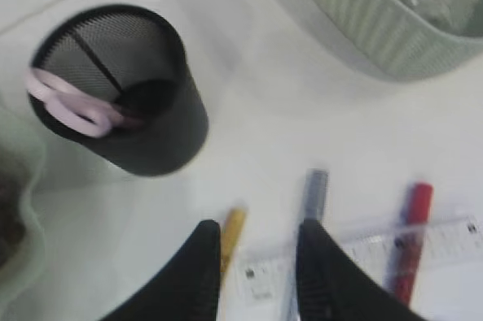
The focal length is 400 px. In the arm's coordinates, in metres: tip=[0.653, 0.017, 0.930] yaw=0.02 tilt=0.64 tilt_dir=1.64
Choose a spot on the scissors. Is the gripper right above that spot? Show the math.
Scissors: at (85, 114)
Spot straight below the gripper: (263, 249)
Offset right in the image ≈ -0.089 m
Offset up in the image ≈ 0.065 m
Image right, in the arm's axes = (cos(yaw), sin(yaw)) = (cos(0.02), sin(0.02)) = (1.000, 0.020)
Image up, in the arm's axes = (-sin(yaw), cos(yaw)) = (-0.020, 1.000)
Move = offset right × image right + offset up × image up = -0.089 × (1.000, 0.020) + 0.065 × (-0.020, 1.000) = (-0.090, 0.063) m
New position = tip + move = (0.653, 0.017) + (-0.090, 0.063) = (0.563, 0.080) m
Length of the move = √((-0.090)² + 0.063²) = 0.110 m
Lined up (within 0.02 m)? 0.110 ≥ 0.02, so no
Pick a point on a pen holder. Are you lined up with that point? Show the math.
Pen holder: at (120, 53)
Spot straight below the gripper: (263, 249)
Offset right in the image ≈ -0.092 m
Offset up in the image ≈ 0.119 m
Image right, in the arm's axes = (cos(yaw), sin(yaw)) = (cos(0.02), sin(0.02)) = (1.000, 0.020)
Image up, in the arm's axes = (-sin(yaw), cos(yaw)) = (-0.020, 1.000)
Move = offset right × image right + offset up × image up = -0.092 × (1.000, 0.020) + 0.119 × (-0.020, 1.000) = (-0.094, 0.117) m
New position = tip + move = (0.653, 0.017) + (-0.094, 0.117) = (0.559, 0.134) m
Length of the move = √((-0.094)² + 0.117²) = 0.150 m
Lined up (within 0.02 m)? 0.150 ≥ 0.02, so no
